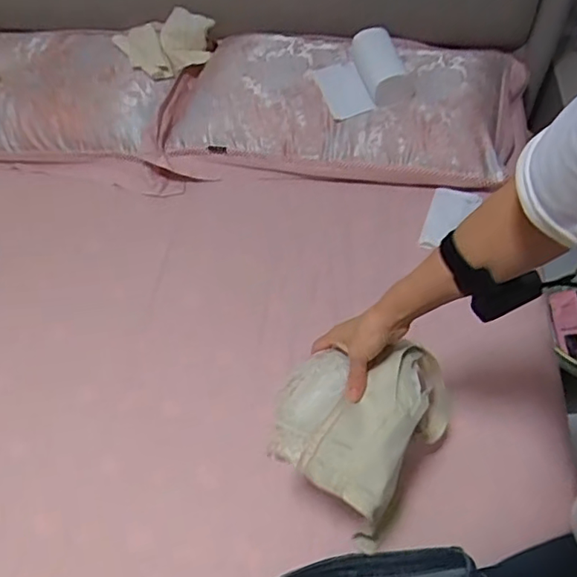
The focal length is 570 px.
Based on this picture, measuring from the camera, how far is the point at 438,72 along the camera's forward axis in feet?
3.86

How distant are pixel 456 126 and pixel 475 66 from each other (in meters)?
0.18

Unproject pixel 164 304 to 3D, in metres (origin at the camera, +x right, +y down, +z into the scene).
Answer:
(-0.230, 0.030, 1.066)

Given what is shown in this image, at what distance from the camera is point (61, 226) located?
1.16 metres

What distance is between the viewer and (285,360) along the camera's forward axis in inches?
39.14

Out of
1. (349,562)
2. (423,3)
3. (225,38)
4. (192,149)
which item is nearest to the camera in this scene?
(349,562)

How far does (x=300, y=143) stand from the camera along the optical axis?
3.788ft

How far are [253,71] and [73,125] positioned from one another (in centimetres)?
39.3

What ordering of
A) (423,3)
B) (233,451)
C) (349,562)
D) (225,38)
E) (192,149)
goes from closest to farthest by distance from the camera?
(349,562), (233,451), (423,3), (192,149), (225,38)

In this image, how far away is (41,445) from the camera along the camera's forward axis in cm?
89.1

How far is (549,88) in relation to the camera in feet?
4.44

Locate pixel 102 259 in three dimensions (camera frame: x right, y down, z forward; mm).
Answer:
(-355, -55, 1095)

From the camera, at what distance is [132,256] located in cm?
109.8

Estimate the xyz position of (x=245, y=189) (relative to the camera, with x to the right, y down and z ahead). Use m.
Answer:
(-0.089, -0.201, 1.165)

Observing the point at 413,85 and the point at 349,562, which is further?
the point at 413,85

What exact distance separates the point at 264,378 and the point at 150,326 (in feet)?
0.79

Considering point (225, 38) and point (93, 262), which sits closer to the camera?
point (93, 262)

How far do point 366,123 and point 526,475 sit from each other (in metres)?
0.70

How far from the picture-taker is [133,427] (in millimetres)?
911

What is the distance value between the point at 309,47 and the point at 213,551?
1.00m

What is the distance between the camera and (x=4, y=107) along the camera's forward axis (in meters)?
1.28

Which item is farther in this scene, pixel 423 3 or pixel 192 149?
pixel 192 149

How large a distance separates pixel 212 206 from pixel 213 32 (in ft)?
1.39
